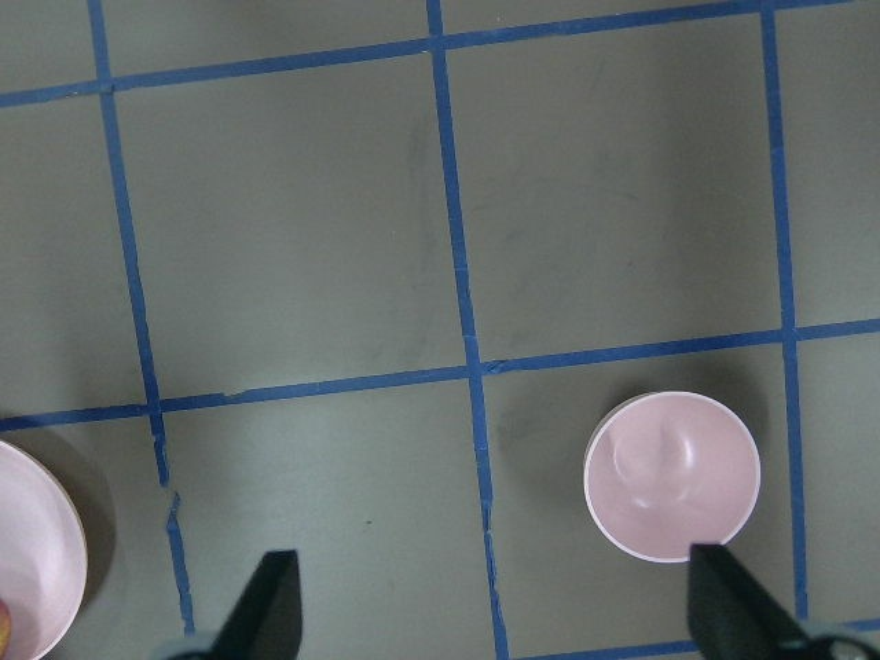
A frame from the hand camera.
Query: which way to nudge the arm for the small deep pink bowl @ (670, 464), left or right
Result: Right
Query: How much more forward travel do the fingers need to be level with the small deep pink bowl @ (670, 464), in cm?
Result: 31.4 centimetres
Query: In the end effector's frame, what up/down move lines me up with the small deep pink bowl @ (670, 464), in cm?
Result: 7.4 centimetres down
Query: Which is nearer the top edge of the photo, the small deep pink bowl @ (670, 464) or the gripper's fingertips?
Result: The small deep pink bowl @ (670, 464)
